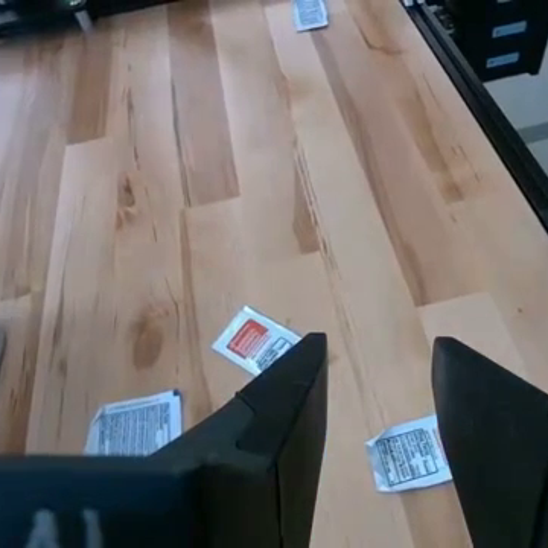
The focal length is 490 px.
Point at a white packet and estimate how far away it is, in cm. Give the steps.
Position in the image: (405, 451)
Edges: (399, 425), (415, 487)
Span in pixels = sqrt((415 - 399)^2 + (487 - 425)^2) = 64 px
Physical span: about 2.9 cm
Depth = focal length * physical span / span in pixels = 490 * 2.9 / 64 = 22.2 cm
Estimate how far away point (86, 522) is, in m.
0.035
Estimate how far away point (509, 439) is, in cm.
7.1
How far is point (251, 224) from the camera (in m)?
0.332
